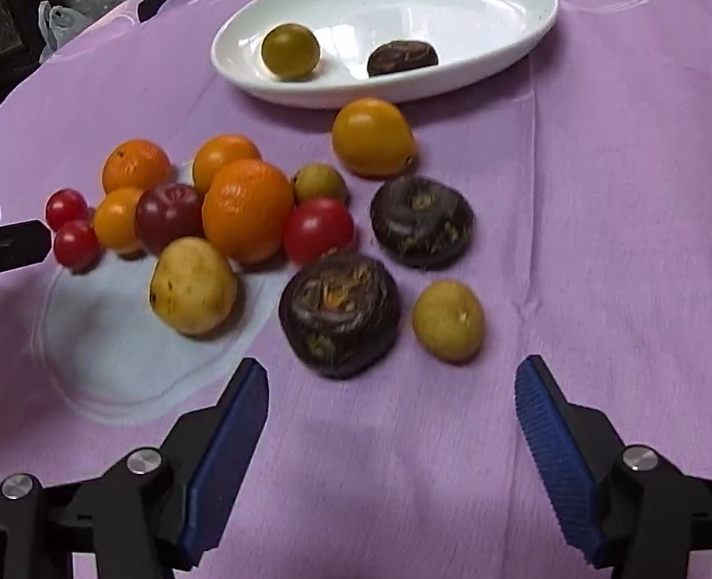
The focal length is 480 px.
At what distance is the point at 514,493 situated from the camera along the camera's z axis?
0.133 metres

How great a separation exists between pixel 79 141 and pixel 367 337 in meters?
0.334

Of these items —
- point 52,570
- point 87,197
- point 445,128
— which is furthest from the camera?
point 87,197

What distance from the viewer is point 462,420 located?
0.152 meters

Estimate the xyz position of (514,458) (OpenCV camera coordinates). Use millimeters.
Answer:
(49, 54, 139)

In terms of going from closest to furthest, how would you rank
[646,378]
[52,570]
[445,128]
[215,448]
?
1. [52,570]
2. [215,448]
3. [646,378]
4. [445,128]

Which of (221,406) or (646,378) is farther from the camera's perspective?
(646,378)

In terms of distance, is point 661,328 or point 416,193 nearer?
point 661,328

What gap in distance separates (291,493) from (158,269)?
10.3cm

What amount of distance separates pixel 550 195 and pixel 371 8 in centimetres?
26.9

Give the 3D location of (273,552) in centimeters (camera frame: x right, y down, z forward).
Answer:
(-2.8, 8.6, 13.8)

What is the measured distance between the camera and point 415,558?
0.128m

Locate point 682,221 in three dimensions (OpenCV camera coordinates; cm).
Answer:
(13.9, -2.7, 16.9)

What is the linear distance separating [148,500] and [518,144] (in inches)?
8.70

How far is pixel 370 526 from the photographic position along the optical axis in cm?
13.8

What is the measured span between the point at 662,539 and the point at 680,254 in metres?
0.147

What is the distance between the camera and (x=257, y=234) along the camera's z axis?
0.195 meters

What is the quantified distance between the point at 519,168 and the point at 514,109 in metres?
0.050

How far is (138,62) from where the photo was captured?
0.417 m

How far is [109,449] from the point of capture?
6.80 inches

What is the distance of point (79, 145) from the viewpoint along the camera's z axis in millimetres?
341

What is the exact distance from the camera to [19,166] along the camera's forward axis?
35.6cm

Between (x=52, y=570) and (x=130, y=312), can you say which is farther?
(x=130, y=312)
